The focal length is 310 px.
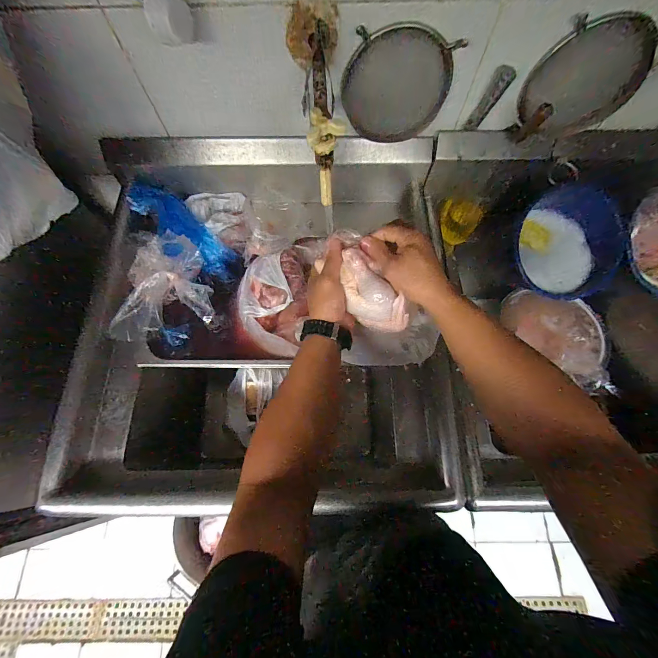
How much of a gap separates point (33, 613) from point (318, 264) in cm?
190.9

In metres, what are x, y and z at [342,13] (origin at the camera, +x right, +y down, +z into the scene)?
(0.021, -0.493, 0.483)

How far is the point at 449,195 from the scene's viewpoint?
73.8cm

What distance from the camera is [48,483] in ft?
1.682

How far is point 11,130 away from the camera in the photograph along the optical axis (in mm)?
394

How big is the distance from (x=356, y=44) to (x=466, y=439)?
697 millimetres

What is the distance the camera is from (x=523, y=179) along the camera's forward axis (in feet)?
2.222

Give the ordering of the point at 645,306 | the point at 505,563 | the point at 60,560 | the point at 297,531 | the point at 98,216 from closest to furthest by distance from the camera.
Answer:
1. the point at 297,531
2. the point at 98,216
3. the point at 645,306
4. the point at 505,563
5. the point at 60,560

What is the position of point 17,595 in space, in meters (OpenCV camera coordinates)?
(-1.277, 1.091, 1.269)

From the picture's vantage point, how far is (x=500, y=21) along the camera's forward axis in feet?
1.608

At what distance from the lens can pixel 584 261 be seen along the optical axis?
67.8 centimetres

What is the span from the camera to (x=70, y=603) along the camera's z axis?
49.27 inches

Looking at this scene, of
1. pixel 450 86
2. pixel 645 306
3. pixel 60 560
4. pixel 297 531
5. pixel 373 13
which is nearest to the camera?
pixel 297 531

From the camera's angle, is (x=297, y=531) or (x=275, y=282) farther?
(x=275, y=282)

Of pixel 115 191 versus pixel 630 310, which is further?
pixel 630 310

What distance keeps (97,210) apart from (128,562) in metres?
1.539

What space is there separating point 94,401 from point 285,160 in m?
0.627

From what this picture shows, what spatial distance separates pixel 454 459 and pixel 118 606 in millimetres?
1585

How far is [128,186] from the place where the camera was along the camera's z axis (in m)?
0.707

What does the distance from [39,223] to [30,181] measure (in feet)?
0.212

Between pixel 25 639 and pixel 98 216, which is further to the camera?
pixel 25 639

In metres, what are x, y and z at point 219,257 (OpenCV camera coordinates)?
(-0.242, -0.158, 0.685)

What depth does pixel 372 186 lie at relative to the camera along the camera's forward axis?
2.551 ft
